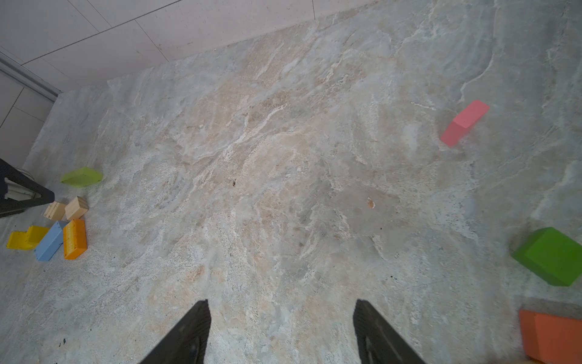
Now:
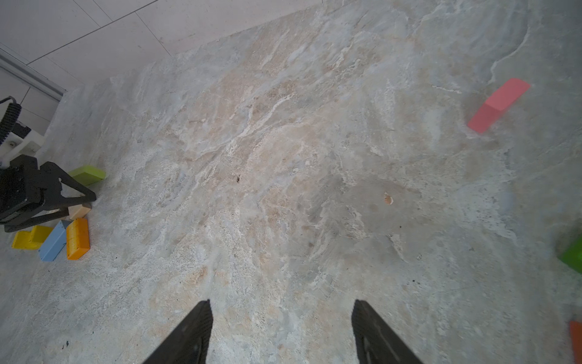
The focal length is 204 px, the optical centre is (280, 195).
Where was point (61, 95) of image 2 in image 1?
[56, 95]
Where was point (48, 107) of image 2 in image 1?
[42, 108]
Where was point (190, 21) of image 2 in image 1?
[189, 30]
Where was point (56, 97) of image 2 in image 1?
[51, 98]
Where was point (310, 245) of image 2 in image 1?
[300, 245]
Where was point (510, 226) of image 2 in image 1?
[473, 228]
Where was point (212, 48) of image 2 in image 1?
[209, 57]
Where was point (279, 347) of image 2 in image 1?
[271, 338]
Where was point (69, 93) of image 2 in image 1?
[64, 94]
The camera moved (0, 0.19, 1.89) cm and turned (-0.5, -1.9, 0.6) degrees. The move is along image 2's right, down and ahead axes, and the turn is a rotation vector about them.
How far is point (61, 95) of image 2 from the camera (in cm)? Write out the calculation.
Match in image 1: (56, 95)
Lens distortion: small
With the camera's turn undone = (56, 95) rotated by (0.5, 1.9, -0.6) degrees = (69, 99)
Parallax in x = 69 - 61 = 8 px, too small to triangulate
Depth: about 57.5 cm
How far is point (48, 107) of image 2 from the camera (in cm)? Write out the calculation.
Match in image 1: (42, 108)
Lens distortion: small
With the camera's turn undone = (42, 108) rotated by (0.5, 1.9, -0.6) degrees = (56, 112)
Parallax in x = 56 - 48 = 8 px, too small to triangulate
Depth: about 57.1 cm
